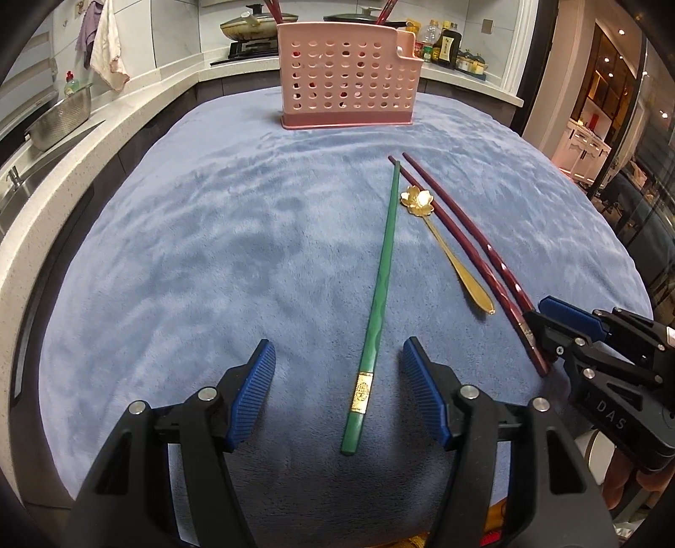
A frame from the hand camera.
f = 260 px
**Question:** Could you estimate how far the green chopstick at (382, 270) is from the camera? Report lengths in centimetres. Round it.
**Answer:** about 15 cm

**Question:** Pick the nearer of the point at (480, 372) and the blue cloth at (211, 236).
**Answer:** the point at (480, 372)

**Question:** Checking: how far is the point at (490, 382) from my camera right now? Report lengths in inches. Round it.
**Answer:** about 5 in

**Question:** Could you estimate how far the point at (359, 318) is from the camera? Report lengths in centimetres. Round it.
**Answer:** about 14 cm

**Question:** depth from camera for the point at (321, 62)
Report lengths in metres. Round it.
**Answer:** about 0.22 m

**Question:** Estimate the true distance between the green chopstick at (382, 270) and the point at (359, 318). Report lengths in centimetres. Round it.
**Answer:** about 4 cm

